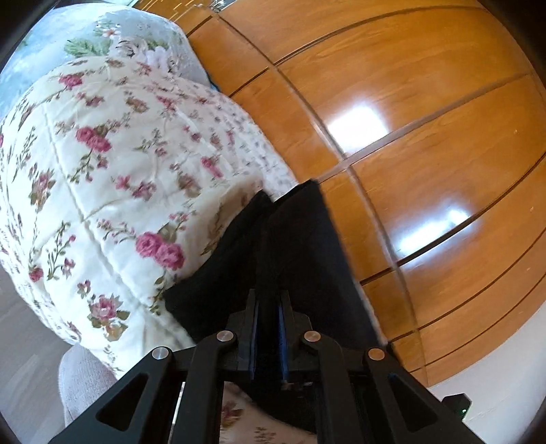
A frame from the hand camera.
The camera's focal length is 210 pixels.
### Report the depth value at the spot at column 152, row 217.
110 millimeters.

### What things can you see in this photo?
I can see a white bed cover with pink flowers, a dark cloth, glossy brown wooden panels, a pale patterned fabric at the top left, a bit of light grey fabric and the black gripper.

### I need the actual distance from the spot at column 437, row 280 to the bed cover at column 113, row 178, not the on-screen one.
943 millimeters.

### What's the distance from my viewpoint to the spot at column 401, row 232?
595 millimeters.

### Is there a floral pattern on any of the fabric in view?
Yes, the large white fabric has a floral pattern.

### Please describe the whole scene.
The tilted view shows what looks like a bed with a flowered white cover, next to glossy brown wooden panelling. A dark cloth lies at the centre, just beyond the black gripper. A grey floor shows at the lower left and a pale wall at the lower right.

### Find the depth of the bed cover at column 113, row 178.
97 millimeters.

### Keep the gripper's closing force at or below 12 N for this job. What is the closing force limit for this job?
12 N

